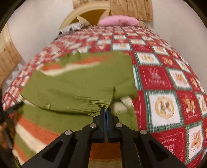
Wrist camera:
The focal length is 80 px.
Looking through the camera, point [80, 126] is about 129 mm away.
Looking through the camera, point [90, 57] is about 270 mm away.
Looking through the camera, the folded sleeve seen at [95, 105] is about 140 mm away.
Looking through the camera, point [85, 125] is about 130 mm away.
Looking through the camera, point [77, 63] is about 249 mm away.
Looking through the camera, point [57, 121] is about 138 mm away.
